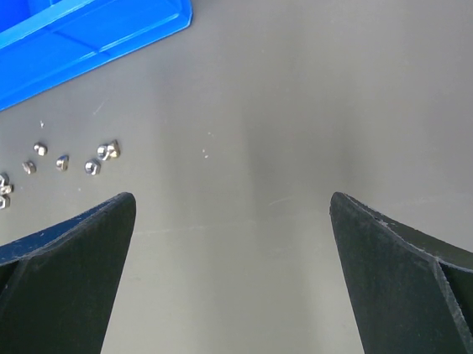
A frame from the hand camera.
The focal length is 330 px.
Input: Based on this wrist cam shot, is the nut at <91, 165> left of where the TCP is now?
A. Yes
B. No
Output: A.
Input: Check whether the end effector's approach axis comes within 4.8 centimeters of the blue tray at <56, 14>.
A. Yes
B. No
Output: B.
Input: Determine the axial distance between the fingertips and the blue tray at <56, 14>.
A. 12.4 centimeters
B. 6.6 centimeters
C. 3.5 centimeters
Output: A.
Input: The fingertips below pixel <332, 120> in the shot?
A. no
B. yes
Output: B.
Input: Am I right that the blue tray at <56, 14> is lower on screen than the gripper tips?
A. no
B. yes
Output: A.
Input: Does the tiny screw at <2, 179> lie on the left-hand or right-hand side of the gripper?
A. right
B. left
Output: B.
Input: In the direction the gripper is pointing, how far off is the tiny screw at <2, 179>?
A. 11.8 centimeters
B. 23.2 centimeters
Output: A.
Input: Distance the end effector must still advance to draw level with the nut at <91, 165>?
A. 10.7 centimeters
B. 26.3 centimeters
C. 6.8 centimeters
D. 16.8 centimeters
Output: A.
